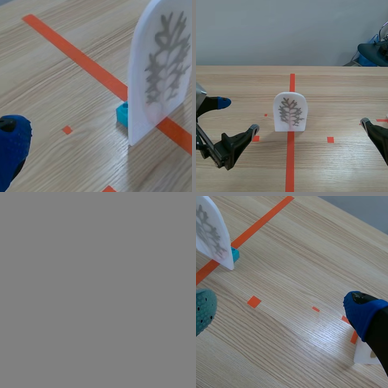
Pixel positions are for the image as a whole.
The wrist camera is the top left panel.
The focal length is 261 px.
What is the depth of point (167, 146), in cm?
27.1
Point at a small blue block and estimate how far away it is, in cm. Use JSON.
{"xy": [122, 114], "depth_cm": 28.1}
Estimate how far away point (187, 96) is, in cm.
31.4
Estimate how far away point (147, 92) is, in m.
0.228
